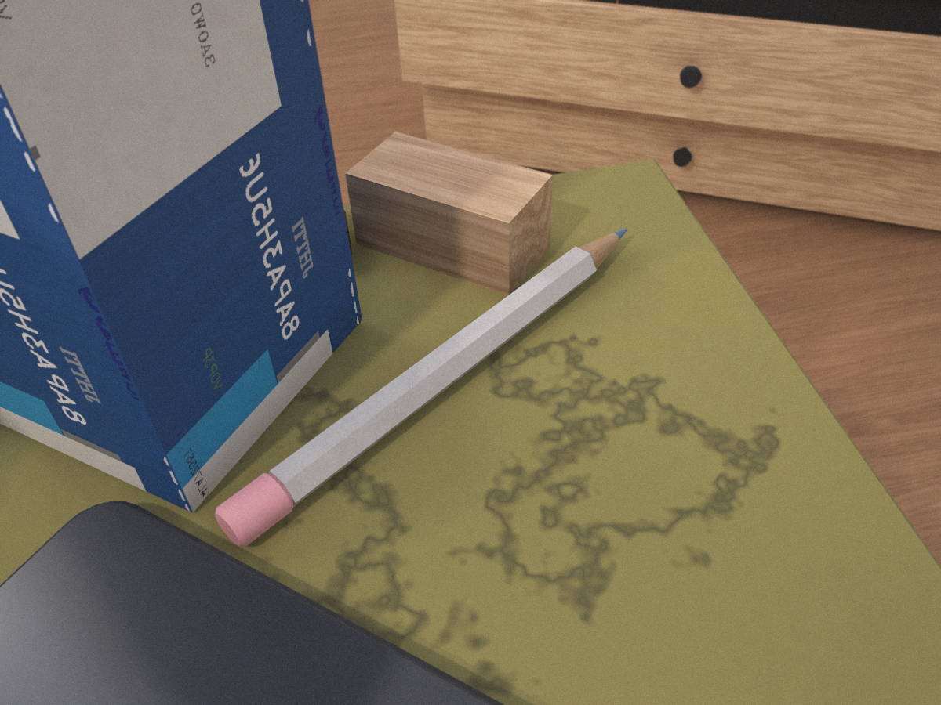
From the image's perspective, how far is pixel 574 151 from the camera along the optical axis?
52.08 inches

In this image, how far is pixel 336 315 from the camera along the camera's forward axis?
22.7cm

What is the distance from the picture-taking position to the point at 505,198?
9.35 inches

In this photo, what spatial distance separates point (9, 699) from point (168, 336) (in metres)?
0.073

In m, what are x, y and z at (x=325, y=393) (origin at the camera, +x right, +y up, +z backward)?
(-0.038, -0.011, -0.222)

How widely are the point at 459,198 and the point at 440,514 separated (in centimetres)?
9.2

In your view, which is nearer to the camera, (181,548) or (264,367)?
(181,548)

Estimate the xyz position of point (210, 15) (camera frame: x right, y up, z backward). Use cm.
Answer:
(-4.7, 6.1, -15.4)

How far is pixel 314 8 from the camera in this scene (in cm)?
189.7

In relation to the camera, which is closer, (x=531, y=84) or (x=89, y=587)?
(x=89, y=587)

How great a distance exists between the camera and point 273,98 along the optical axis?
0.581ft

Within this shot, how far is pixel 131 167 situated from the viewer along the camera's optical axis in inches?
5.84

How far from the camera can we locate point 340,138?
58.63 inches

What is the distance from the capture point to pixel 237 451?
0.204 m

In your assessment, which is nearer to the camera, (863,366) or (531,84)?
(863,366)

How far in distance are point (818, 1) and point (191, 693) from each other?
1312 mm

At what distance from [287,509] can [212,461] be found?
0.072ft
